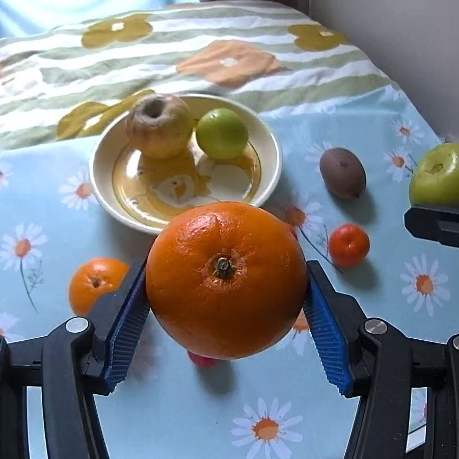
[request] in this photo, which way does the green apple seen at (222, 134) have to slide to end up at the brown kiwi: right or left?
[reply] right
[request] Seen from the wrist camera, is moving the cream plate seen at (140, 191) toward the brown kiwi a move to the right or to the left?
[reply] right
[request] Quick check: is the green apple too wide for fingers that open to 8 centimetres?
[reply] No.
